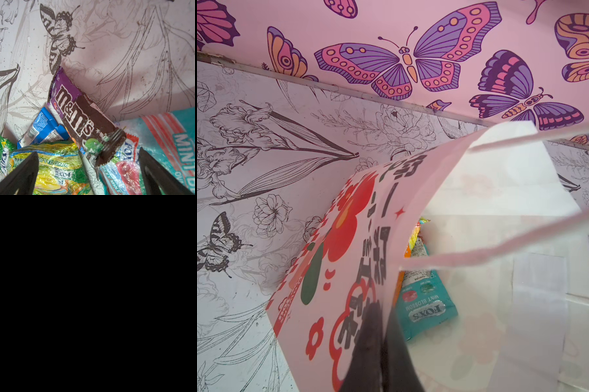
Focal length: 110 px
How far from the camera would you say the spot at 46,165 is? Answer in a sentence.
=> It's about 16.3 centimeters away.
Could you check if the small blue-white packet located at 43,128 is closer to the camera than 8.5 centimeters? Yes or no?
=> No.
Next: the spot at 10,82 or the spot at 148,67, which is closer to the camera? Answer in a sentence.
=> I'd say the spot at 148,67.
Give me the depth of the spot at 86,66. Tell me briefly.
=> Roughly 14.5 centimeters.
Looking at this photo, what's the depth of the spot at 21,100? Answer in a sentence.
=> The depth is 21.0 centimeters.
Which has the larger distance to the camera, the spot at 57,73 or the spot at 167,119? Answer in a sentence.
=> The spot at 57,73 is more distant.
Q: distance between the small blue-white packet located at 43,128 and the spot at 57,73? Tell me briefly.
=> About 9.5 centimeters.
